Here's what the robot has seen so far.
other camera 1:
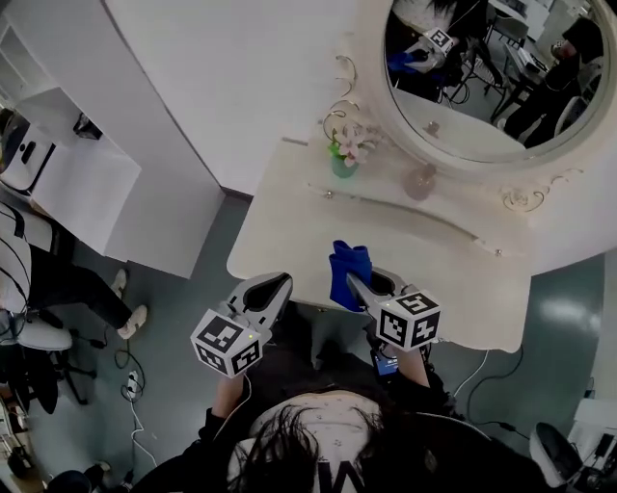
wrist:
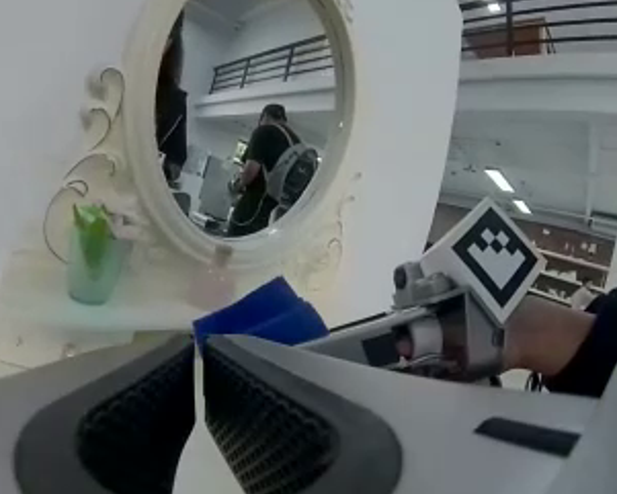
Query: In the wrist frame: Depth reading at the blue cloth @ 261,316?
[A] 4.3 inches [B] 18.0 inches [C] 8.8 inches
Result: C
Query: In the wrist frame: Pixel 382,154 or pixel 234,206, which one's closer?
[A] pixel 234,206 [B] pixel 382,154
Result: A
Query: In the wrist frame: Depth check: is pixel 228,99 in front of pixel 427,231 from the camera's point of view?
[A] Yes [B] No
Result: A
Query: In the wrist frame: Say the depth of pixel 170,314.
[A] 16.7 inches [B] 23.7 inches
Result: A
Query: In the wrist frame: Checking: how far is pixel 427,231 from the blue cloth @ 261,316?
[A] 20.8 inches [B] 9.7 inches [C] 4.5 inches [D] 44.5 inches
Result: D
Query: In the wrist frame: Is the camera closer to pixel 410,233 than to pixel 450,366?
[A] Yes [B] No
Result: B
